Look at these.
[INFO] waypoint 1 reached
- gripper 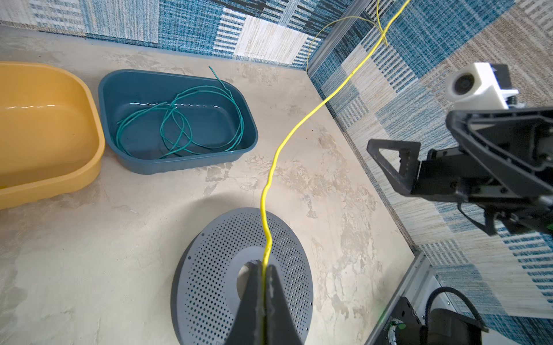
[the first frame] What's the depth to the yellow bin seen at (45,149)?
Approx. 269 millimeters.
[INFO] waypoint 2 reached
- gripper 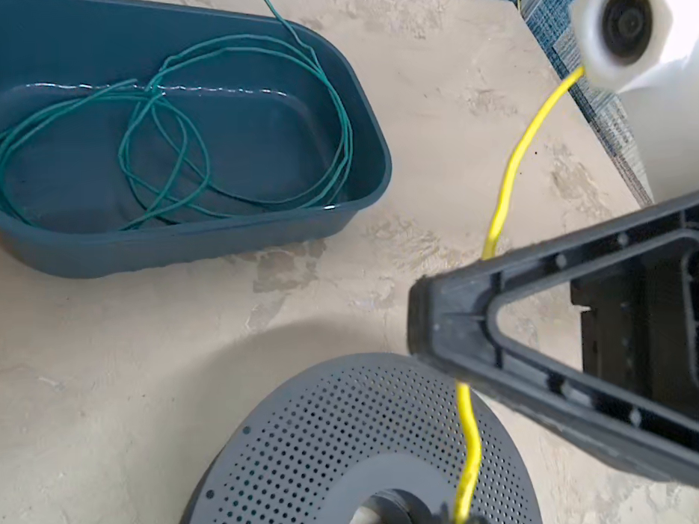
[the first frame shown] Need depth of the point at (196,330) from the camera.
Approx. 214 millimeters.
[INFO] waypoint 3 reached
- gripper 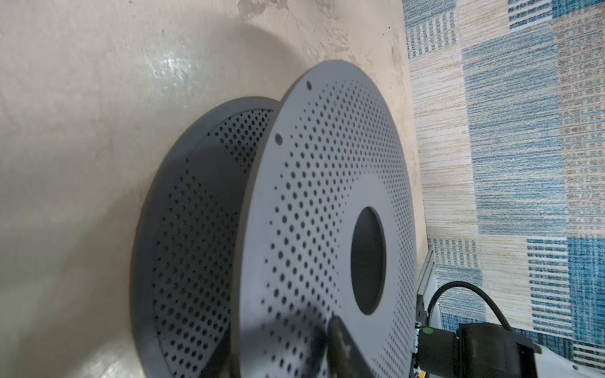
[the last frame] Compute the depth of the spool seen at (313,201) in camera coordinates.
Approx. 97 millimeters.
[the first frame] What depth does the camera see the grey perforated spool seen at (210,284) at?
Approx. 239 millimeters.
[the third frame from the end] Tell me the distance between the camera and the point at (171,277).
Approx. 278 millimeters.
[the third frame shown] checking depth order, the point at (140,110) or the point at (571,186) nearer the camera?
The point at (140,110).
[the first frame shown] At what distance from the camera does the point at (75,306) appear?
Approx. 224 millimeters.
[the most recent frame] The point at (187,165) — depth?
Approx. 121 millimeters.
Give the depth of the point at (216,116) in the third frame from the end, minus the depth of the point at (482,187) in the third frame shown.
-174 millimeters.
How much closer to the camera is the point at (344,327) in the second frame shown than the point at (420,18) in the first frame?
135 millimeters.
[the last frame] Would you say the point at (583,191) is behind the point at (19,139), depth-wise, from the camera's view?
Yes.
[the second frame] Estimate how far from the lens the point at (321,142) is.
Approx. 454 millimeters.
